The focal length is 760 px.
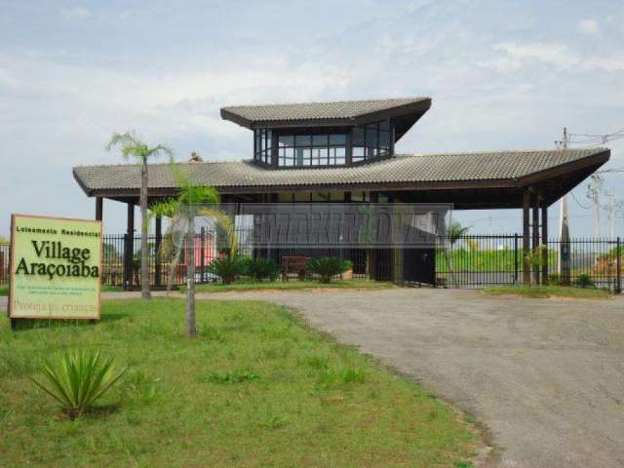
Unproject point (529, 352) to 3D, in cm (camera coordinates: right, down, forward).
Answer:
(352, 191, 1229)

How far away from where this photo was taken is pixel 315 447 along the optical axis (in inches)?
279

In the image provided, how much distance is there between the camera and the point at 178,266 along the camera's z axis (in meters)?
30.6

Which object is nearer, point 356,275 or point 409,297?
point 409,297

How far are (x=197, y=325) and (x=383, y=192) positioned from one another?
1712 centimetres

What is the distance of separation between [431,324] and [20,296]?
26.9 feet

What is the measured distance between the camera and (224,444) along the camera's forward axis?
7164mm

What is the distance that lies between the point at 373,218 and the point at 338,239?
5.29 feet

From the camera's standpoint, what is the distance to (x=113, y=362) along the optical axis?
892cm

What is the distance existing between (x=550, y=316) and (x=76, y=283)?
1034cm

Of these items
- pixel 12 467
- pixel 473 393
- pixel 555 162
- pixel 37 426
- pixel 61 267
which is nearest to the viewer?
pixel 12 467

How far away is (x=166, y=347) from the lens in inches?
476

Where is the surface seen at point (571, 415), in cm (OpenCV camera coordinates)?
(287, 201, 842)

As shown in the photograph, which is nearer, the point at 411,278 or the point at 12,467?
the point at 12,467

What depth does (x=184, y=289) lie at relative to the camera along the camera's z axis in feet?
84.8

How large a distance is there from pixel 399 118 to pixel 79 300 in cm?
2100

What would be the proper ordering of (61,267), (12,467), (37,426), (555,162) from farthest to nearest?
(555,162) → (61,267) → (37,426) → (12,467)

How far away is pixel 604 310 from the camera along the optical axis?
1872 centimetres

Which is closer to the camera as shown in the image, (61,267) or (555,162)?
(61,267)

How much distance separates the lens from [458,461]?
6.70 meters

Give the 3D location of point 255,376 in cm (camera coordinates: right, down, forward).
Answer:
(-73, 187, 995)

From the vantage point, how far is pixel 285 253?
31.1 meters

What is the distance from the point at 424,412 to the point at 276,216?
22.9 meters
